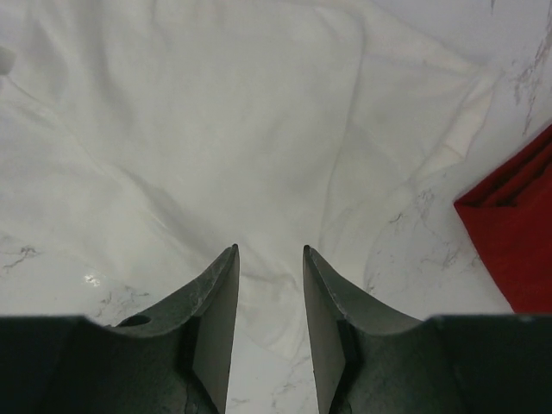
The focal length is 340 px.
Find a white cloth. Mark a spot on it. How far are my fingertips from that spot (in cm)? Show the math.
Where the fingertips would meet: at (270, 255), depth ≈ 14.9 cm
White cloth: at (175, 131), depth ≈ 21.8 cm
Ahead = object depth − fingertip depth = 21.8 − 14.9 = 6.9 cm
Right of the fingertips ≈ -6.2 cm
Down from the fingertips ≈ -7.0 cm
Straight-line distance = √(ahead² + right² + down²) = √(6.9² + (-6.2)² + (-7.0)²) = 11.6 cm
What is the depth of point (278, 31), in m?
0.209
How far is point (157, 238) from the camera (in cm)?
24.0
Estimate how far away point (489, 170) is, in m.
0.274
